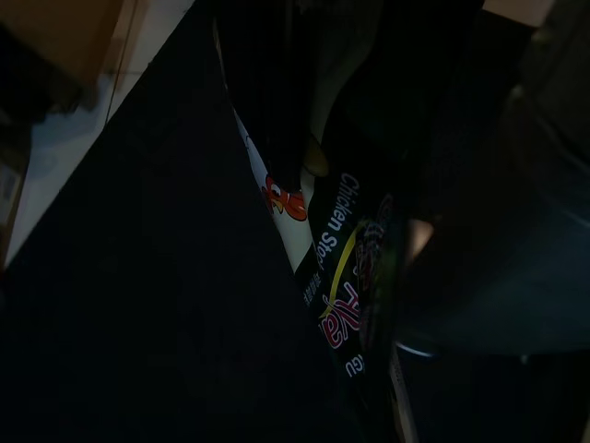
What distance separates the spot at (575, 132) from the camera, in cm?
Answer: 8.3 cm
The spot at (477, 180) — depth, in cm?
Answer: 11.1 cm
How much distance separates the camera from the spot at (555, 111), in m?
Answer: 0.079 m
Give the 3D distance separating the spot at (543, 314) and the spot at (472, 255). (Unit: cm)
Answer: 2.7 cm
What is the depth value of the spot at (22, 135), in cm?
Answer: 81.0 cm
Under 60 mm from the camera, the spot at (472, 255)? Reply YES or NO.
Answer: NO
